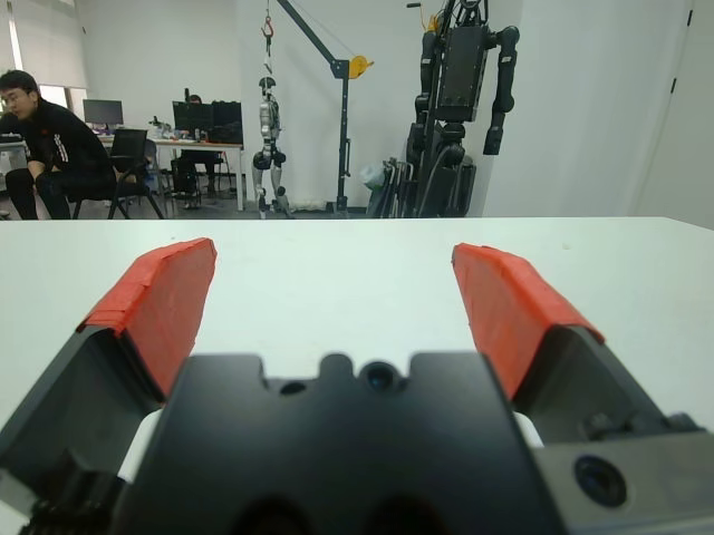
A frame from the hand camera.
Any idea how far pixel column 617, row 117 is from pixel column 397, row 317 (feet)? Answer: 12 ft
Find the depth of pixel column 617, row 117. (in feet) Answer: 9 ft
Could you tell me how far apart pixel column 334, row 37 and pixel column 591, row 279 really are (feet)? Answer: 11 ft
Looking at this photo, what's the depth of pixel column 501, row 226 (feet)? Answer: 2 ft
